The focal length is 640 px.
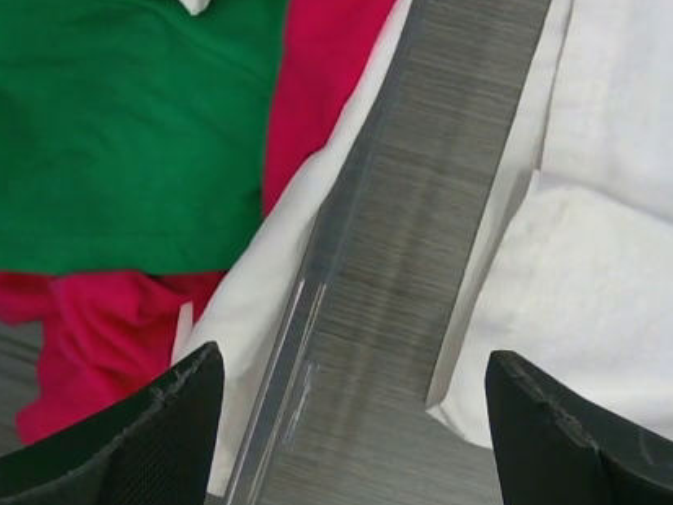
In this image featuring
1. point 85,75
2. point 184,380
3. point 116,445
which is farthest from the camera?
point 85,75

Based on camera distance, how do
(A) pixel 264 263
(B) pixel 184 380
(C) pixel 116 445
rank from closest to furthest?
1. (C) pixel 116 445
2. (B) pixel 184 380
3. (A) pixel 264 263

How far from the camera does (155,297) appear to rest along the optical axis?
29.3cm

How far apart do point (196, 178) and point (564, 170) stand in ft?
0.589

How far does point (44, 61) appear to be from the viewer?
31.6 cm

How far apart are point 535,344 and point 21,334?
26.4 cm

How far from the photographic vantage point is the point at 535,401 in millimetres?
106

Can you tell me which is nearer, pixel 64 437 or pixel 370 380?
pixel 64 437

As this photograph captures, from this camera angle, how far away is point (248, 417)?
26.7cm

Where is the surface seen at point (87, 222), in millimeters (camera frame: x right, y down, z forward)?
(-113, -13, 298)

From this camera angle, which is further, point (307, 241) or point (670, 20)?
point (670, 20)

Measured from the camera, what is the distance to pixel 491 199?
0.322m

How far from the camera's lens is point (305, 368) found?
0.326 metres

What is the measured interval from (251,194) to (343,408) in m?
0.118

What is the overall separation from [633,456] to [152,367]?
0.252 m

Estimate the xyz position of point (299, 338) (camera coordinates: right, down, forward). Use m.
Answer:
(-0.015, 0.036, 0.270)

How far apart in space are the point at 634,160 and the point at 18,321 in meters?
0.323

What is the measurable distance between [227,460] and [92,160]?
0.149 meters

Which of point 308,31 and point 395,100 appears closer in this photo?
point 308,31

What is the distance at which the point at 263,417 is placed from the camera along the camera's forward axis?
24.9cm

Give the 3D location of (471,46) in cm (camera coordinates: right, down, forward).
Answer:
(6.9, -10.5, 32.7)

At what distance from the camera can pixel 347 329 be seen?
32.6 centimetres

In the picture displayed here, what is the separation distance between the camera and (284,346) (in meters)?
0.260
